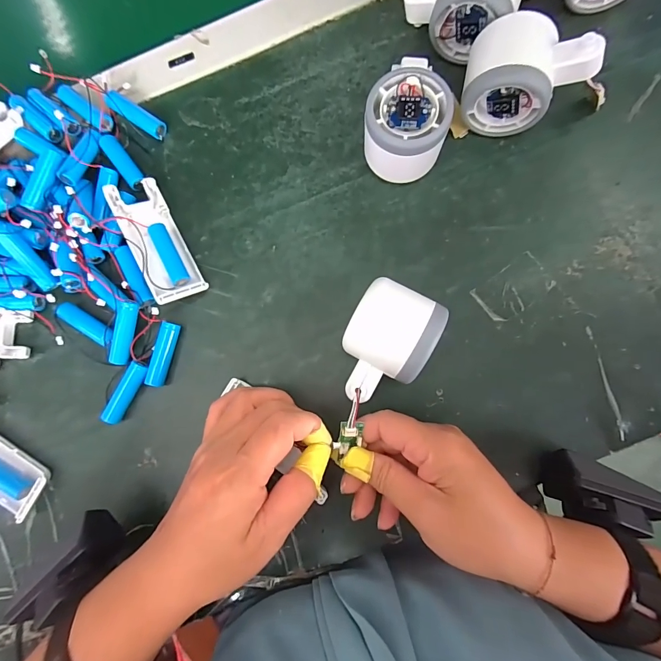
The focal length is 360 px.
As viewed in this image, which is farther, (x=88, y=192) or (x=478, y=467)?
(x=88, y=192)

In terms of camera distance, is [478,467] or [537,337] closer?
[478,467]

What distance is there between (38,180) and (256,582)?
351 millimetres

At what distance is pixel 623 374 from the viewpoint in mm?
265

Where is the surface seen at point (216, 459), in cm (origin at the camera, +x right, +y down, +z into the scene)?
(-6.5, 7.3, 20.6)

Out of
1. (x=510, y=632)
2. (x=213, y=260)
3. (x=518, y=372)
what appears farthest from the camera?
(x=213, y=260)

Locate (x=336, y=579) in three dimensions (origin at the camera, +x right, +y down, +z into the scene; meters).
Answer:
(0.004, 0.172, 0.251)

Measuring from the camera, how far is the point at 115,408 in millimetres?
280

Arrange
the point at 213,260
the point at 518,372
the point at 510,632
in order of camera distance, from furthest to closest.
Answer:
the point at 213,260 → the point at 518,372 → the point at 510,632

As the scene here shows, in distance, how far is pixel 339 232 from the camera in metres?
0.294

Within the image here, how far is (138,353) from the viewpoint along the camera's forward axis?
0.956 feet

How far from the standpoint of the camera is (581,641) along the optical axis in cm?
19.7

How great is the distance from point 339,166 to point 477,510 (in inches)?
10.45

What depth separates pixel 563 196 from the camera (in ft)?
0.934

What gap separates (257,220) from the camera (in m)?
0.300

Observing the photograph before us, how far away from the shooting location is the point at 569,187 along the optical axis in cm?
28.6

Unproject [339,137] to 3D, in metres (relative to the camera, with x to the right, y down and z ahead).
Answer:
(0.007, -0.161, 0.303)

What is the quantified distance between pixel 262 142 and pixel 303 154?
1.44 inches

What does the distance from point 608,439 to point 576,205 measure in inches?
6.97

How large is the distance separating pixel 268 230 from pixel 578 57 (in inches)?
9.46

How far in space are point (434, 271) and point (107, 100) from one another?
11.74 inches

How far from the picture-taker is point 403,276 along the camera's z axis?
286mm

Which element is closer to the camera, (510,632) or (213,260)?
(510,632)
